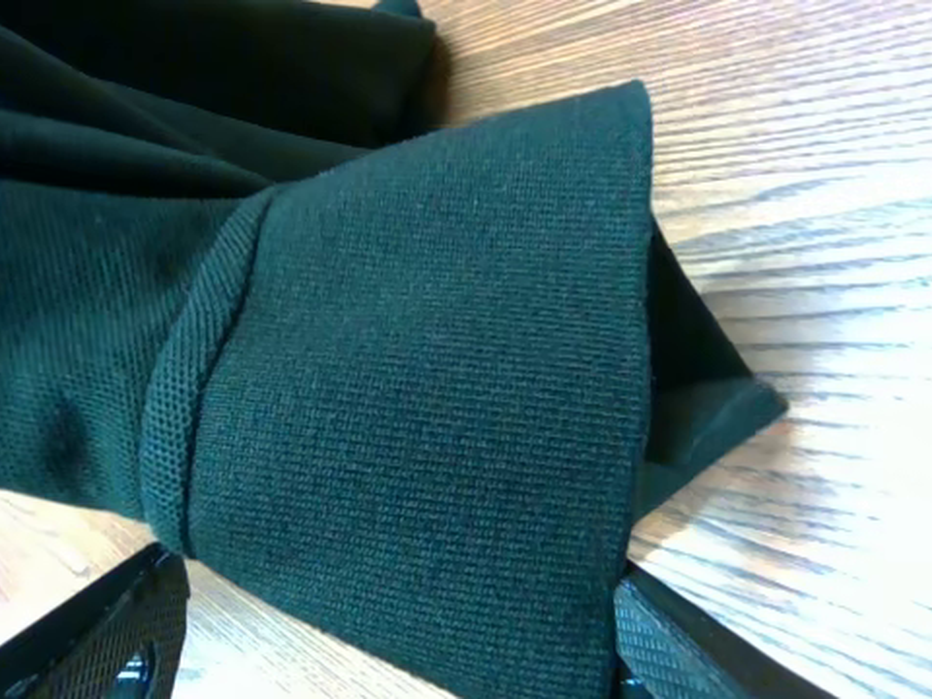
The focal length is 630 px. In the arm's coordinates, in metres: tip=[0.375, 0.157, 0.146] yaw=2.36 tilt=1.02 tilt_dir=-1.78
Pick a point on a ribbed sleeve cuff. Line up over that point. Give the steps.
Ribbed sleeve cuff: pixel (422, 389)
Going straight down, the gripper lands at: (375, 578)
Gap right in the picture ≈ 0.016 m
Gap up in the picture ≈ 0.024 m
Picture right, in the arm's axes = (cos(yaw), sin(yaw)) = (cos(2.36), sin(2.36)) = (-0.710, 0.704)
Picture up, in the arm's axes = (-sin(yaw), cos(yaw)) = (-0.704, -0.710)
Move = gap right × picture right + gap up × picture up = 0.016 × (-0.710, 0.704) + 0.024 × (-0.704, -0.710) = (-0.028, -0.006) m
New position = tip + move = (0.375, 0.157) + (-0.028, -0.006) = (0.347, 0.151) m
Length of the move = √((-0.028)² + (-0.006)²) = 0.029 m
Already lined up (within 0.02 m)? 0.029 ≥ 0.02, so no
